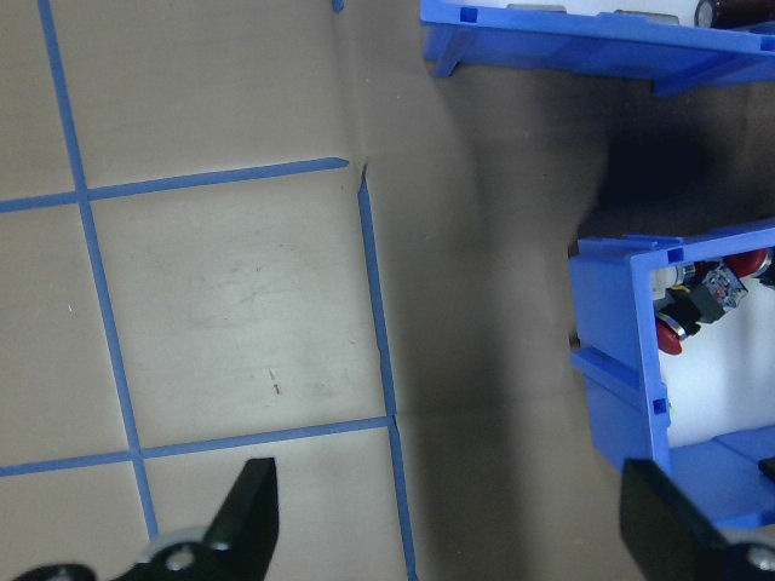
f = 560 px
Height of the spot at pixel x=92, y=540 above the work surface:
0.000 m
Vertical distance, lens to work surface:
0.499 m
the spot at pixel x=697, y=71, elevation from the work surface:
0.071 m
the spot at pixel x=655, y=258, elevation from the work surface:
0.146 m
